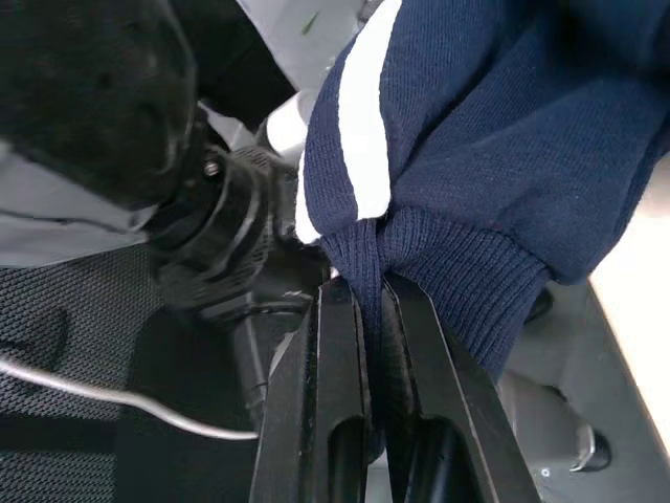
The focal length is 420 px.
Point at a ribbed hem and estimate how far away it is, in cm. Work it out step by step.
Location: (483, 282)
Edges: (403, 208), (521, 324)
Size in the image = sqrt((521 - 403)^2 + (324 - 208)^2) = 165 px
Actual size: about 3.8 cm
Depth = focal length * actual size / size in the image = 420 * 3.8 / 165 = 9.7 cm
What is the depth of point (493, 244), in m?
0.097
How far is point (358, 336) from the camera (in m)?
0.073
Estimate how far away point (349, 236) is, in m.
0.088
